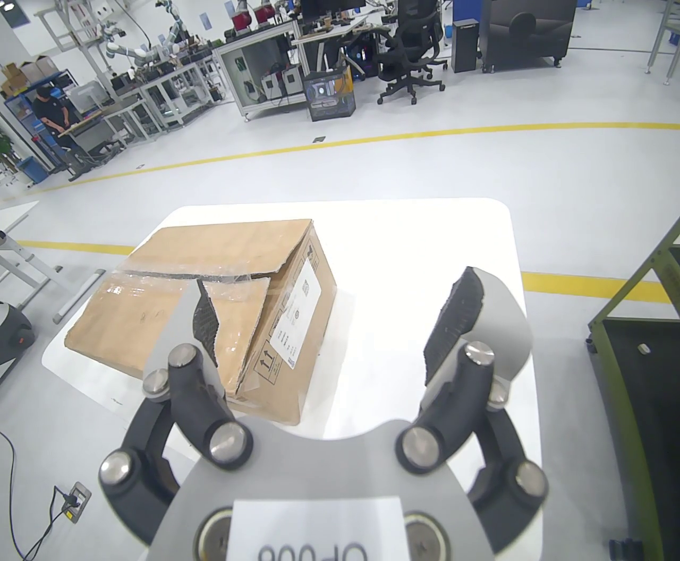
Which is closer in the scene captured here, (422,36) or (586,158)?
(586,158)

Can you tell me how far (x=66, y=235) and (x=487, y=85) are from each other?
15.266 ft

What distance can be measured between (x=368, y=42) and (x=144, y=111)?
3.74m

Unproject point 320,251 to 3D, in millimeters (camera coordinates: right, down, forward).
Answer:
(-16, -29, 382)

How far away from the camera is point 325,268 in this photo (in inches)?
15.94

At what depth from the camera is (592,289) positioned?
951mm

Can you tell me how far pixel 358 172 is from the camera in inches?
76.59

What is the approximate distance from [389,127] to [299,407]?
2571 millimetres

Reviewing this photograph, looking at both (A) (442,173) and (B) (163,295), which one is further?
(A) (442,173)

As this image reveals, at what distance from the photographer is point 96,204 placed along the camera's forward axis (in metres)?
2.86

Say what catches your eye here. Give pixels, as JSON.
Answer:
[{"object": "box", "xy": [212, 297]}]

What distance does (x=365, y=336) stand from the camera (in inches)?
15.97

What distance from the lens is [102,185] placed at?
3.26m

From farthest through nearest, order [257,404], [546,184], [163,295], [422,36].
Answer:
1. [422,36]
2. [546,184]
3. [163,295]
4. [257,404]

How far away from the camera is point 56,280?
1.64 metres

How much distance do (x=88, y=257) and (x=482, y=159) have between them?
125.26 inches

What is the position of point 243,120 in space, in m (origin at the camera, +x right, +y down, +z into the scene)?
(-1.236, -2.123, 3.548)

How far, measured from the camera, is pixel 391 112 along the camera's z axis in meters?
2.54
